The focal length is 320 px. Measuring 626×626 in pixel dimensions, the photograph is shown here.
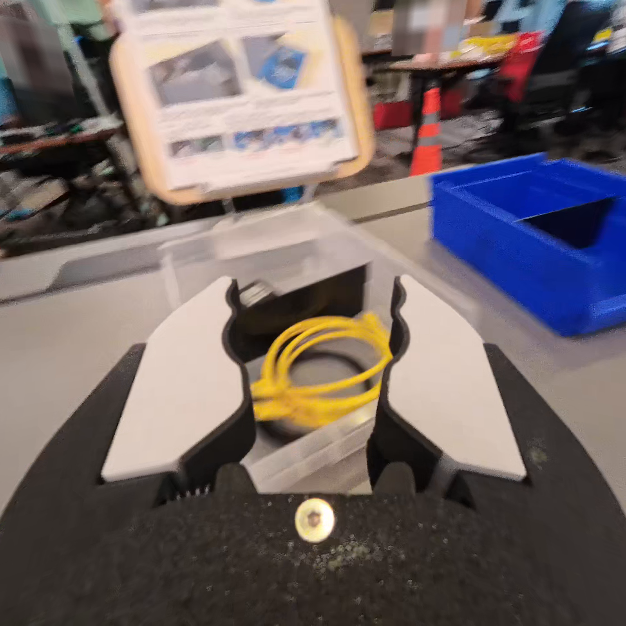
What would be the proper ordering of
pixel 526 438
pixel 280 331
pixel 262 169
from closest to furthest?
pixel 526 438, pixel 280 331, pixel 262 169

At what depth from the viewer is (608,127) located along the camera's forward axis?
2.756m

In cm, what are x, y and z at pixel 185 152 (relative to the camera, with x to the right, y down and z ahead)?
(-18.2, -23.0, 44.2)

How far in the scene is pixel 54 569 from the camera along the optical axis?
5.0 cm

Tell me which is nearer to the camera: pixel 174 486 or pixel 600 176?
pixel 174 486

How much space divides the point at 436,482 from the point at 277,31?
0.587 m

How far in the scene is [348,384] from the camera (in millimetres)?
276

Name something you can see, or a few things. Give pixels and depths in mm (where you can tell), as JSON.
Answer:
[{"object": "black switch", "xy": [301, 307], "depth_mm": 348}, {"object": "clear plastic bin", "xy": [269, 250]}]

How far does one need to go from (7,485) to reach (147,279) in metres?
0.310

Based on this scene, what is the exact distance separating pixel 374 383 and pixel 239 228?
1.169 ft

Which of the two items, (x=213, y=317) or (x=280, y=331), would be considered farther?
(x=280, y=331)

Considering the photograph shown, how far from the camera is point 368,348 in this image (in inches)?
14.17

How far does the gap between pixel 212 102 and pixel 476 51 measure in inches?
108.97

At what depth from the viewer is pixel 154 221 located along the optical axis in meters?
2.490

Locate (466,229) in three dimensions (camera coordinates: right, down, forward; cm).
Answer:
(21.3, -11.8, 42.9)

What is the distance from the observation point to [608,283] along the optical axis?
0.398 m

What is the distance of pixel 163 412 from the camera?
0.072 m

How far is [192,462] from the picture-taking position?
0.210 feet
